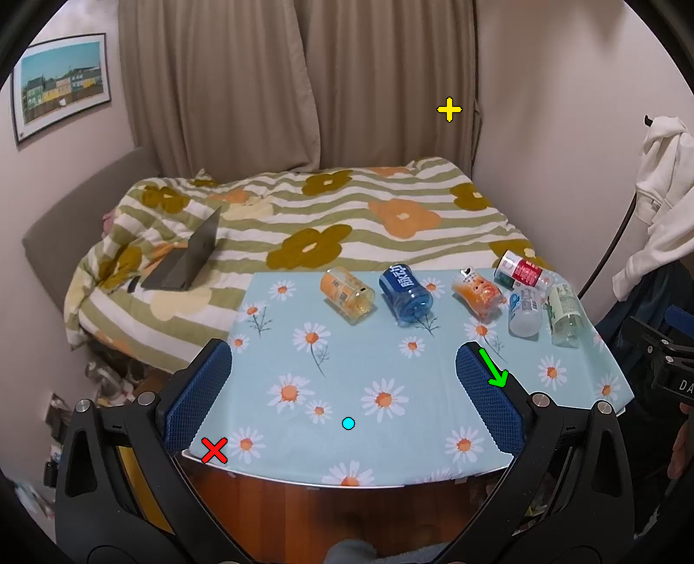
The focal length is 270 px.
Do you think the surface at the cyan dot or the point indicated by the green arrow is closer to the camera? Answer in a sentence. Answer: The surface at the cyan dot and the point indicated by the green arrow differ in depth, and the closer of them is the point indicated by the green arrow.
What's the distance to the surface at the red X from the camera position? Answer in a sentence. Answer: As far as I can tell, the surface at the red X is 10.5 inches from the camera.
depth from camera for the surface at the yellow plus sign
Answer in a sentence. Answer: The camera is separated from the surface at the yellow plus sign by 53.0 inches.
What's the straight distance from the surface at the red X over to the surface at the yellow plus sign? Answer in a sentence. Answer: Measured in 3D, the distance from the surface at the red X to the surface at the yellow plus sign is 71.2 inches.
